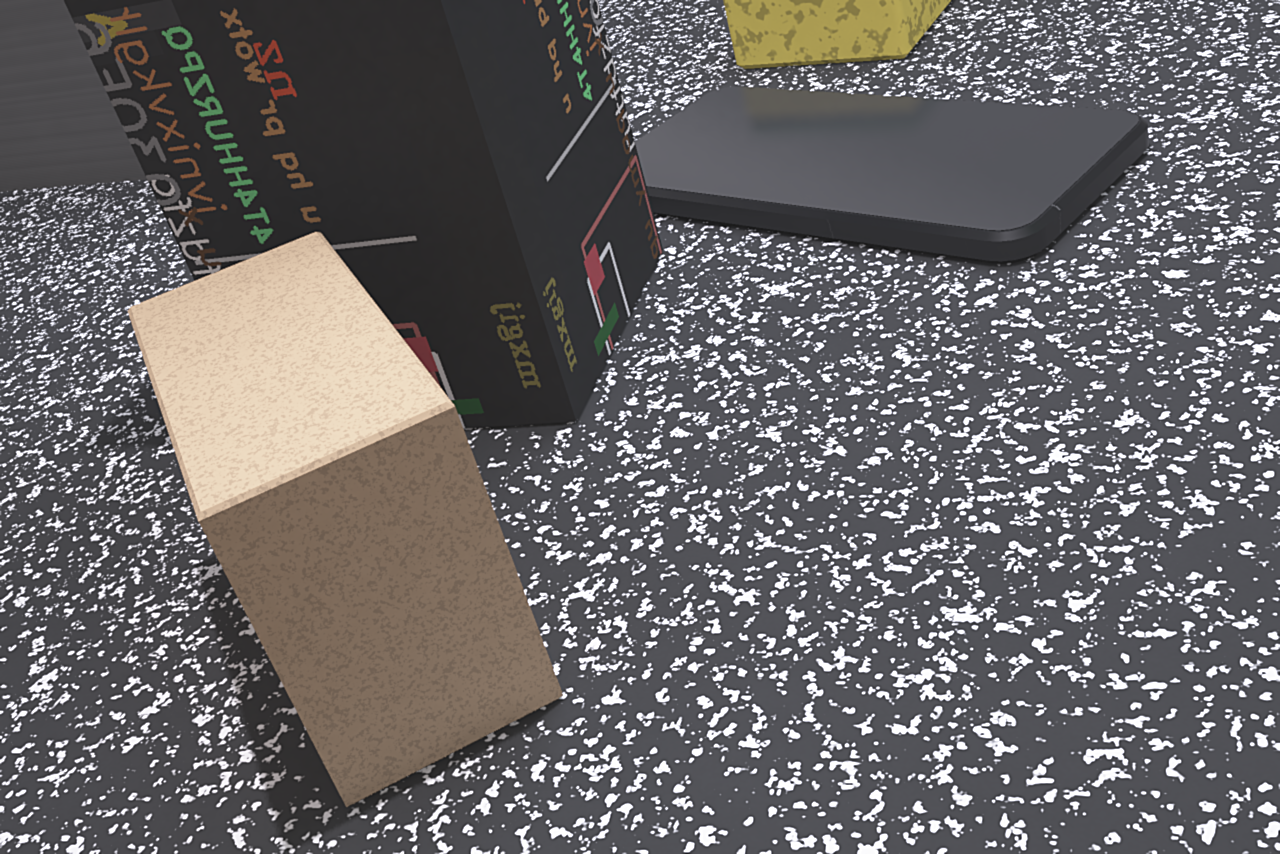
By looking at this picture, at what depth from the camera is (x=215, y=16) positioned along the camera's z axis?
0.880ft

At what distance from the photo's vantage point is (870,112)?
1.268 feet

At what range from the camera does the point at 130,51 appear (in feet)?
0.911

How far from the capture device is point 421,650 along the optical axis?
216mm

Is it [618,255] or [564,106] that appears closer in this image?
[564,106]

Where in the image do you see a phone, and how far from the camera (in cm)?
(889,168), 35.3 cm

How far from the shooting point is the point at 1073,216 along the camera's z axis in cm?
32.1

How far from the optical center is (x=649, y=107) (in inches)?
17.98

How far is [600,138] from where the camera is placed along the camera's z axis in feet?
1.069

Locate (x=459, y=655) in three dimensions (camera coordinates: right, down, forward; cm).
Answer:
(-2.8, 3.6, 22.0)

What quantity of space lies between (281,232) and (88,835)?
0.125m

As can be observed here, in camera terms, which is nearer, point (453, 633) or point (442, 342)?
point (453, 633)

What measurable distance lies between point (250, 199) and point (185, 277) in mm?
152

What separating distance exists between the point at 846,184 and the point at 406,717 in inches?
7.50

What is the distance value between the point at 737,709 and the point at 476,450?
106 mm

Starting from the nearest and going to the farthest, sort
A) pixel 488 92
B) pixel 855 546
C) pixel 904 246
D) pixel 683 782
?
pixel 683 782
pixel 855 546
pixel 488 92
pixel 904 246

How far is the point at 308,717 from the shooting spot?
0.213m

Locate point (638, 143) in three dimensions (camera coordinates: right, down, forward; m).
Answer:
(0.000, -0.083, 0.410)
